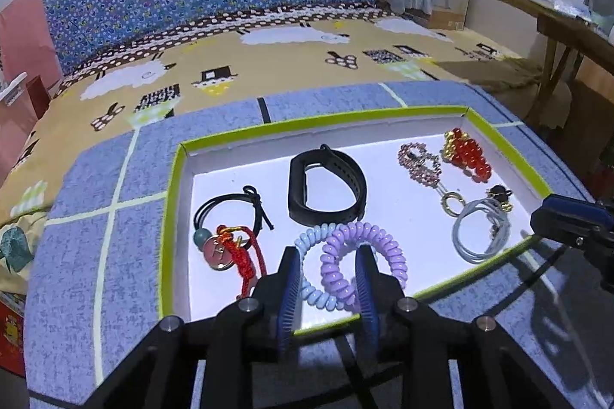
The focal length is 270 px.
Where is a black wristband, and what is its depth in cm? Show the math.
Position in the image: (328, 158)
Opposite edges: (288, 185), (366, 185)
Apparent span = 366 - 288 = 78 px
Physical span: about 5.3 cm
Depth = focal length * physical span / apparent span = 270 * 5.3 / 78 = 18.3 cm
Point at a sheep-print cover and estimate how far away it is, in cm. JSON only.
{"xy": [195, 65], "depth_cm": 57.4}
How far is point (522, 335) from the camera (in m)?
0.11
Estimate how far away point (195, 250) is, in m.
0.16
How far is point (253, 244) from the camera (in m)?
0.16
